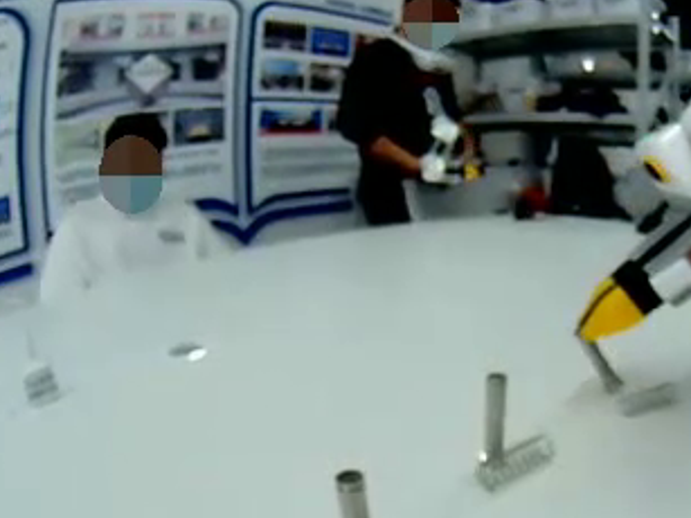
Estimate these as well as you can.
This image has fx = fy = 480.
Depth estimate for point (347, 1), please. Answer in a sentence.
From the viewpoint of this photo, point (347, 1) is 251.9 cm away.

Depth estimate for point (196, 354), please. Answer in a sentence.
From the viewpoint of this photo, point (196, 354) is 49.1 cm away.

Depth estimate for point (192, 64), please. Answer in a sentence.
From the viewpoint of this photo, point (192, 64) is 210.5 cm away.

